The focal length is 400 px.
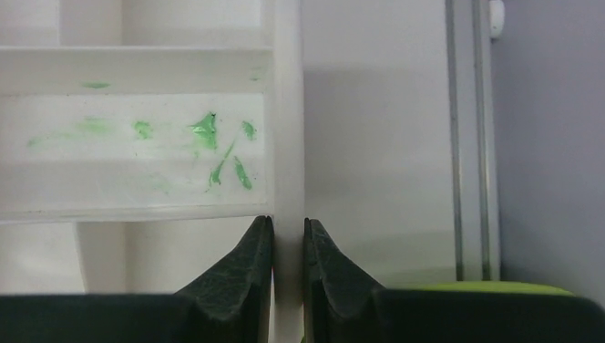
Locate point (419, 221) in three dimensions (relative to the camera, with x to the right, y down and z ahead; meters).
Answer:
(0.115, 0.049, 0.391)

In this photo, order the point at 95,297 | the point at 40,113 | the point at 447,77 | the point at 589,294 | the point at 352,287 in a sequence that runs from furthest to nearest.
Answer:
the point at 447,77
the point at 589,294
the point at 40,113
the point at 352,287
the point at 95,297

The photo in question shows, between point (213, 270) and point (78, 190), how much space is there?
0.130 m

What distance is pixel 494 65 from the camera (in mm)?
455

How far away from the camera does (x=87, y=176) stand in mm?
187

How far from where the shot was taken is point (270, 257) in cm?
11.7

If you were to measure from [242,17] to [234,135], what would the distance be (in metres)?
0.057

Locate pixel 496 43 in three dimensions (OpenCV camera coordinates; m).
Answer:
(0.220, -0.145, 0.450)

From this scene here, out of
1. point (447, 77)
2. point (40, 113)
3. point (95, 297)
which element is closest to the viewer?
point (95, 297)

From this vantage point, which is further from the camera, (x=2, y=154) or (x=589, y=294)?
(x=589, y=294)

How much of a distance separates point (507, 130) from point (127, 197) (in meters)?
0.402

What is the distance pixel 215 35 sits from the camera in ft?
0.605

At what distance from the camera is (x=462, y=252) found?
40.4cm

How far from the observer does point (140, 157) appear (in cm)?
18.4

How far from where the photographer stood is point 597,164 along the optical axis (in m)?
0.327

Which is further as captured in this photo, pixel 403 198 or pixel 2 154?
pixel 403 198

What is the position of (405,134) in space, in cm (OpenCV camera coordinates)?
(10.3, -3.7, 39.5)

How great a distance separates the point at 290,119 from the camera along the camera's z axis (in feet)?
0.398

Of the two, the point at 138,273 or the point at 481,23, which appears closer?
the point at 138,273

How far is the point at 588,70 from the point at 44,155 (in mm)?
400

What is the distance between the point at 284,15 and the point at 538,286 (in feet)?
1.187

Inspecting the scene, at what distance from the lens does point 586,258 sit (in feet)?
1.120

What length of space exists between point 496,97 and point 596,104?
13.2 centimetres
